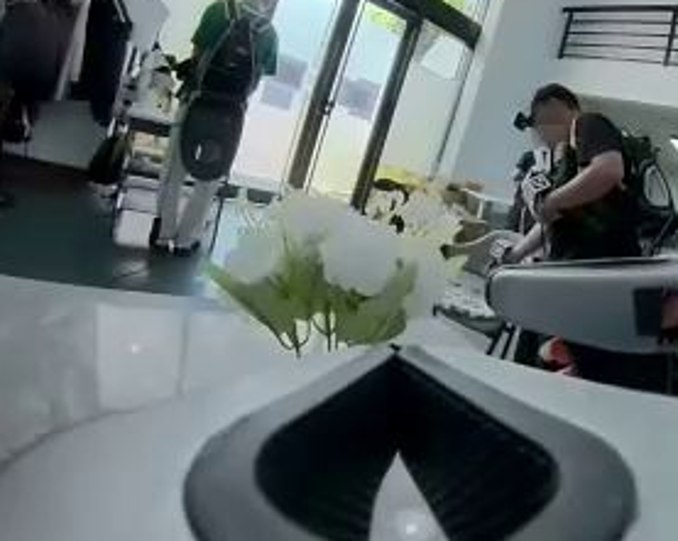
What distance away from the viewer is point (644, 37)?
8.938 feet

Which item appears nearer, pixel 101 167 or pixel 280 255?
pixel 280 255

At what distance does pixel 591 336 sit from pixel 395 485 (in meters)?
0.345

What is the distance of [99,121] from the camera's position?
2205 mm

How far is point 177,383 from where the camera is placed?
0.471 metres

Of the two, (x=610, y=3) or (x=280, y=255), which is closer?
(x=280, y=255)

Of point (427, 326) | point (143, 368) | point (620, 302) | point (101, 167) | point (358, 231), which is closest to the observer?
point (620, 302)

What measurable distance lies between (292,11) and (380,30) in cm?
93.5

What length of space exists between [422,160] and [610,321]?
4.178 meters

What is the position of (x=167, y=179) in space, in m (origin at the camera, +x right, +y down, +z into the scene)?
(-0.998, -0.478, 2.028)

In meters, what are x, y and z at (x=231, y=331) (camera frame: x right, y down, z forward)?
(-0.168, 0.099, 0.596)

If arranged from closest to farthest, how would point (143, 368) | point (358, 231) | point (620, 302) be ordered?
point (620, 302), point (358, 231), point (143, 368)

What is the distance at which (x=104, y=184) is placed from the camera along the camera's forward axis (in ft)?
7.938

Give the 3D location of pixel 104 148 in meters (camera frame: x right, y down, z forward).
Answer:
(-1.654, -0.751, 2.292)

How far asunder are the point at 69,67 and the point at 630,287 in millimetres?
2749

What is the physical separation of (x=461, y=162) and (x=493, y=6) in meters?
1.931

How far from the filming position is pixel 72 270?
1726mm

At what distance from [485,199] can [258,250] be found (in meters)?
3.703

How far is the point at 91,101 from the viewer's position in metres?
2.111

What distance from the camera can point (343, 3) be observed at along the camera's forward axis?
9.450 feet

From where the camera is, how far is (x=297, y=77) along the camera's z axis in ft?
10.206

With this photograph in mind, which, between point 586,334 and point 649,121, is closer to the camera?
point 586,334

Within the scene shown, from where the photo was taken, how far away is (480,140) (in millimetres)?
3869
